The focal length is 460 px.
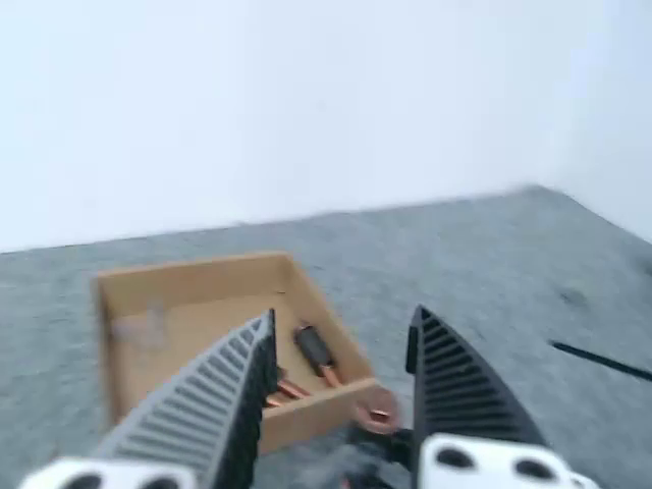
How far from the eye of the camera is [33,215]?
0.434m

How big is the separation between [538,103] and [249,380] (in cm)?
69.3

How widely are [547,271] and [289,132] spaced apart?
328mm

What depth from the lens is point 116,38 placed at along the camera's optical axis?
1.273 feet

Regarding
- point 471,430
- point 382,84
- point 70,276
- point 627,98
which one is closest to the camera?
point 471,430

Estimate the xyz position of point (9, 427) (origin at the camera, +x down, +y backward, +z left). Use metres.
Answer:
(0.106, -0.275, 0.189)

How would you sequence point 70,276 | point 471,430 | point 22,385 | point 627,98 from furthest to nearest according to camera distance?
point 627,98
point 70,276
point 22,385
point 471,430

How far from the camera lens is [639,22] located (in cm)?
60.4

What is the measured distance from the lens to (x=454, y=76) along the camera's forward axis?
0.569m

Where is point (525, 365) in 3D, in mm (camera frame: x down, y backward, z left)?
(98, -396, -172)

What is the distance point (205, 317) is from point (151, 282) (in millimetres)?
52

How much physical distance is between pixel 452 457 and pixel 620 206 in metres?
0.751

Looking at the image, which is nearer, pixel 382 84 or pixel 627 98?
pixel 382 84

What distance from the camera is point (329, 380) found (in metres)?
0.342

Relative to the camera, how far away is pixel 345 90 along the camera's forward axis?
0.513 m

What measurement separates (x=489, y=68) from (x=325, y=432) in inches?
19.74

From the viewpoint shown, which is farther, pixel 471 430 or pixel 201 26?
pixel 201 26

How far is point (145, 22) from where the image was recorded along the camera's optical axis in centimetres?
39.1

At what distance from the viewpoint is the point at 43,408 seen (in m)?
0.288

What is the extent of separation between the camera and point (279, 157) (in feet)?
1.705

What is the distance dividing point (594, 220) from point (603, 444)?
39.0 cm

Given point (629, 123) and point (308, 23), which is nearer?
point (308, 23)

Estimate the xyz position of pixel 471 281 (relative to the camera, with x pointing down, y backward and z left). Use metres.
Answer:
(0.032, -0.488, -0.156)
